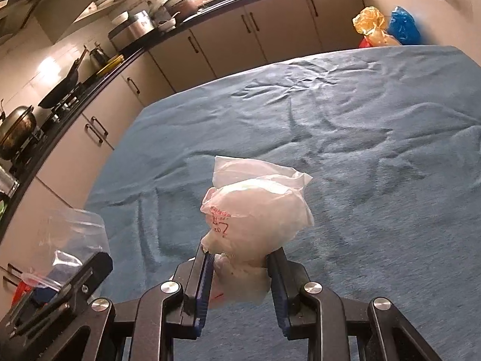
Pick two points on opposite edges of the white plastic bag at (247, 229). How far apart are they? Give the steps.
Real size: about 4.1 cm
Edge pixels: (210, 230), (303, 228)
Size in pixels = sqrt((303 - 210)^2 + (230 - 228)^2) = 93 px
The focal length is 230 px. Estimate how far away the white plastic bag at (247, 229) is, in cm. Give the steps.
Distance = focal length * real size / size in pixels = 230 * 4.1 / 93 = 10.1 cm
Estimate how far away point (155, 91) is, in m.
1.421
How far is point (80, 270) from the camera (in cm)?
12.5
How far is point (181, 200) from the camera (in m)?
0.249
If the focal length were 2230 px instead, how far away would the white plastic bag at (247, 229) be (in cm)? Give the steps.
Distance = focal length * real size / size in pixels = 2230 * 4.1 / 93 = 98.3 cm
